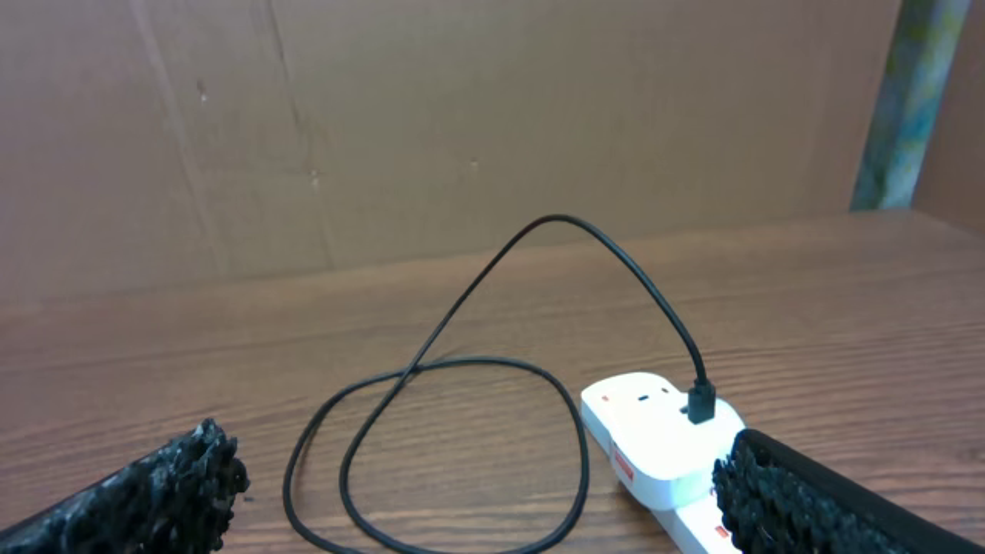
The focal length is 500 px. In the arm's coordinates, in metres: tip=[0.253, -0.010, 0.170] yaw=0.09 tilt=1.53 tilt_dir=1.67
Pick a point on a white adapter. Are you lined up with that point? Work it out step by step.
White adapter: pixel (662, 448)
Going straight down, the gripper lands: below the image
Error right in the image ≈ 0.079 m
Error up in the image ≈ 0.130 m
Image right, in the arm's axes = (cos(yaw), sin(yaw)) = (cos(0.09), sin(0.09)) = (0.996, 0.090)
Image up, in the arm's axes = (-sin(yaw), cos(yaw)) = (-0.090, 0.996)
Move = error right × image right + error up × image up = 0.079 × (0.996, 0.090) + 0.130 × (-0.090, 0.996) = (0.067, 0.137) m
Goal = tip + move = (0.253, -0.010) + (0.067, 0.137) = (0.320, 0.127) m
Length of the move = √(0.067² + 0.137²) = 0.153 m
Lined up (within 0.02 m)? 0.153 ≥ 0.02, so no
